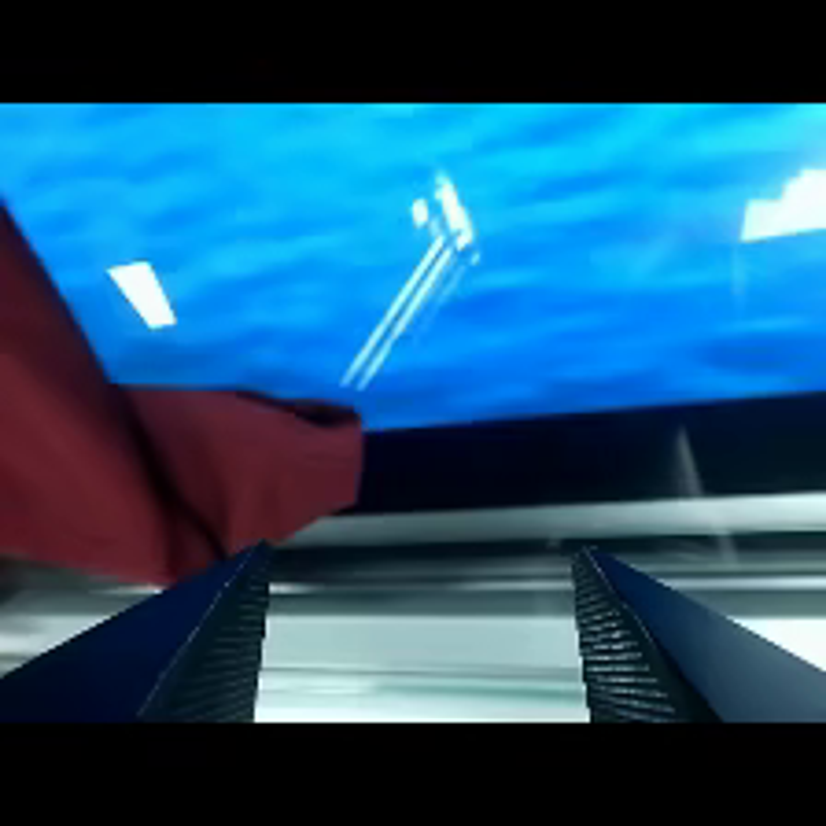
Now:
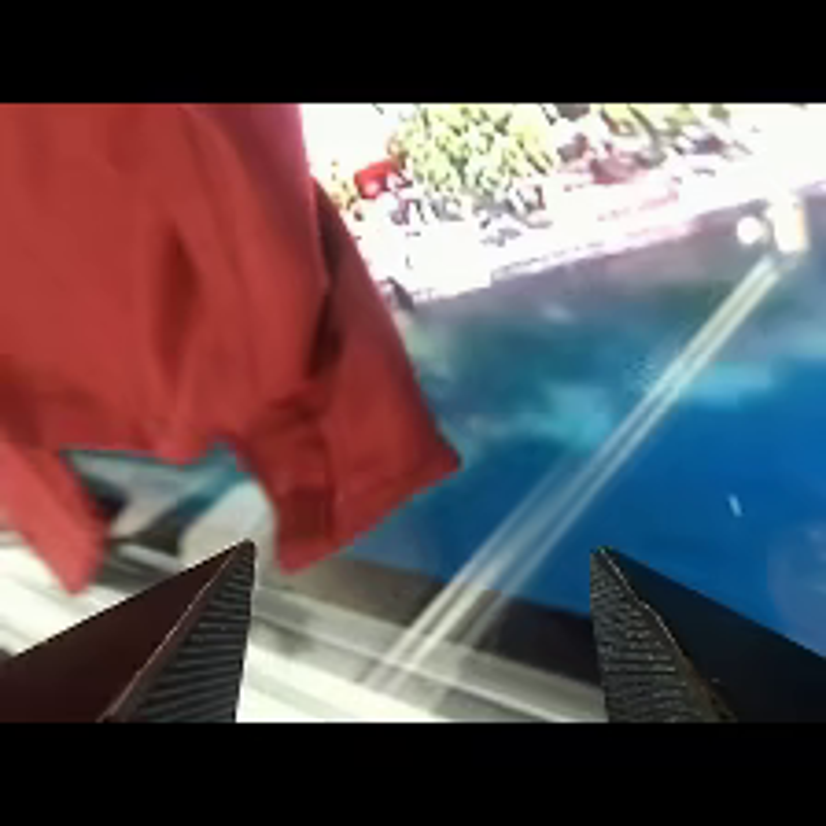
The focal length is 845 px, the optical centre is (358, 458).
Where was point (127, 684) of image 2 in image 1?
on the gripper
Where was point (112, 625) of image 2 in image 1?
on the gripper
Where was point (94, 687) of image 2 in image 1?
on the gripper
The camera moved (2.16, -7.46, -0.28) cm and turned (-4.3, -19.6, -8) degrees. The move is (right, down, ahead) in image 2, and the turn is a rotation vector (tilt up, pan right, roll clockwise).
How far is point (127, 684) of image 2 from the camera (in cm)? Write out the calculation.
Match in image 1: it moves with the camera, so can't triangulate
Estimated depth ≈ 12.6 cm
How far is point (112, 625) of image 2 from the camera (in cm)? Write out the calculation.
Match in image 1: it moves with the camera, so can't triangulate
Estimated depth ≈ 13.2 cm
